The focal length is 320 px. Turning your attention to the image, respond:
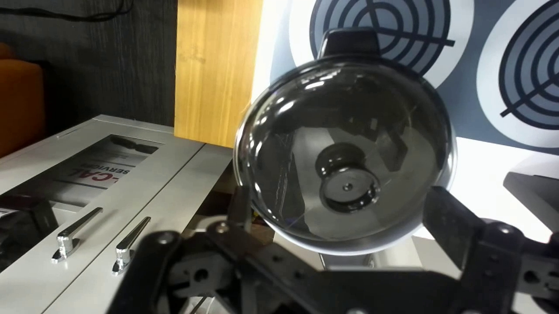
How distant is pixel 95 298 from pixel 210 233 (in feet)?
1.662

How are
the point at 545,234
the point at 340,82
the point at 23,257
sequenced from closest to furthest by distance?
1. the point at 340,82
2. the point at 545,234
3. the point at 23,257

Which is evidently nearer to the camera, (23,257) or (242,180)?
(242,180)

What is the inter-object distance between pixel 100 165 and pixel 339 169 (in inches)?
44.37

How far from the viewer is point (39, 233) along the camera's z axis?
2.350 feet

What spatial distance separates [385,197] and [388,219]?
19 mm

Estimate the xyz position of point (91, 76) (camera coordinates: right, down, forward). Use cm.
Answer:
(-66.1, -28.9, 112.7)

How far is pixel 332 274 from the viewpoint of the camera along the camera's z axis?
86mm

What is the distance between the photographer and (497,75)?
21.4cm

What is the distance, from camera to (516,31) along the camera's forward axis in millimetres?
202

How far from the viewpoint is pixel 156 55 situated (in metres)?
1.064

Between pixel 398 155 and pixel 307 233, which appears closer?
pixel 398 155

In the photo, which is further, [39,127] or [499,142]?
[39,127]

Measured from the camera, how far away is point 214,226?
0.377 feet

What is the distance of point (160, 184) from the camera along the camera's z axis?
0.821 m

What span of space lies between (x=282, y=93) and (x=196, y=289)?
0.322 ft

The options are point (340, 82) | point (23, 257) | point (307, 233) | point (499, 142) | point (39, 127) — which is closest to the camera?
point (340, 82)

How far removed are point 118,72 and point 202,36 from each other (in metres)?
0.542

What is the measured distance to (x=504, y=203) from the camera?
9.94 inches

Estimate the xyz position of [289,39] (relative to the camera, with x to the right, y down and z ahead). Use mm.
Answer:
(7, -82, 221)

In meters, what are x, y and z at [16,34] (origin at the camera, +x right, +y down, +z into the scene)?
(-0.896, -0.424, 1.096)

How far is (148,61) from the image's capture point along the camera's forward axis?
1.077 meters

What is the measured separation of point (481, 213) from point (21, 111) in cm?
115.3
